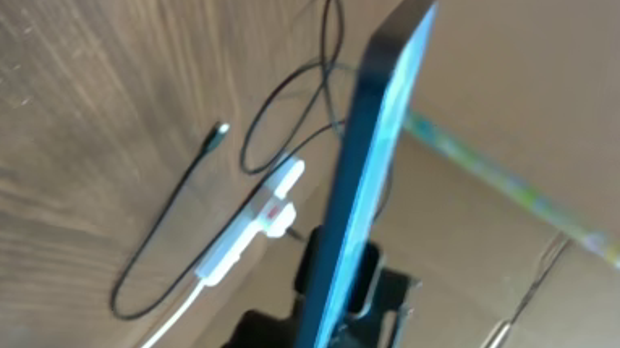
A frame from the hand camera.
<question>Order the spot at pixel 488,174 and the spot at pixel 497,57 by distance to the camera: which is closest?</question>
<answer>spot at pixel 497,57</answer>
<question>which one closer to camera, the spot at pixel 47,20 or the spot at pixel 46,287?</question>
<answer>spot at pixel 47,20</answer>
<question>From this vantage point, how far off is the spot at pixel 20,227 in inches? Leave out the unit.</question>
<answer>11.7</answer>
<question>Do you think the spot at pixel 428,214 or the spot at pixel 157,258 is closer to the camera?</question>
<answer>spot at pixel 157,258</answer>
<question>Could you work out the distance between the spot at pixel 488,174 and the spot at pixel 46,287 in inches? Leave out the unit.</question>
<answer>36.0</answer>
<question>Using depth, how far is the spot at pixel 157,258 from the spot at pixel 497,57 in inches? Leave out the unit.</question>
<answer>22.8</answer>
